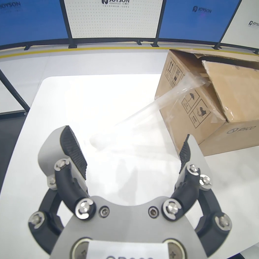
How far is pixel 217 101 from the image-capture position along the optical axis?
0.605ft

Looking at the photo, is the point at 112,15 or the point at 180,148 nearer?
the point at 180,148

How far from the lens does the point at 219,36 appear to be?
2264mm

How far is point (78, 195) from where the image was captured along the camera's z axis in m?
0.07

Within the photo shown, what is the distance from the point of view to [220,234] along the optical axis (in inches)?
2.20

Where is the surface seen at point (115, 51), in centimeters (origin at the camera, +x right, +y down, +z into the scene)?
(-24.6, -133.8, 195.8)

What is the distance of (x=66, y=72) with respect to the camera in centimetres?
154.2

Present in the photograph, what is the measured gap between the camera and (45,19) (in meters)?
1.57

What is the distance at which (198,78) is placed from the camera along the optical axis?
21.6cm

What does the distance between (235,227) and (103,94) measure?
0.50 m

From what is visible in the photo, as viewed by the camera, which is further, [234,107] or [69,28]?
[69,28]

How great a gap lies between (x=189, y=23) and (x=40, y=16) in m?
2.44

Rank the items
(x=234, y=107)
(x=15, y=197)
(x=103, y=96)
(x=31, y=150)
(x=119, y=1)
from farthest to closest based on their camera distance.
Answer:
1. (x=119, y=1)
2. (x=103, y=96)
3. (x=31, y=150)
4. (x=15, y=197)
5. (x=234, y=107)

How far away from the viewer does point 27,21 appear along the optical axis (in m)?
1.52

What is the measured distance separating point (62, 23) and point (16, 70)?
0.98 meters

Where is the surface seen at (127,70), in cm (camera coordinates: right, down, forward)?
(-2.6, -85.0, 166.6)

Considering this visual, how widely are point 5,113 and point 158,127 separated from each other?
743mm

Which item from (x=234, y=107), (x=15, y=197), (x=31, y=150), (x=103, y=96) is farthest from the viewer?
(x=103, y=96)

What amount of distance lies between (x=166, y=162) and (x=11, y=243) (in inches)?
13.60

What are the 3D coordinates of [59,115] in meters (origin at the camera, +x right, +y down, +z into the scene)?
(-0.212, -0.042, 0.349)

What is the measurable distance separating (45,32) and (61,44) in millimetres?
265

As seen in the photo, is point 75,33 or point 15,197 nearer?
point 15,197

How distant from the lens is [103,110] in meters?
0.38
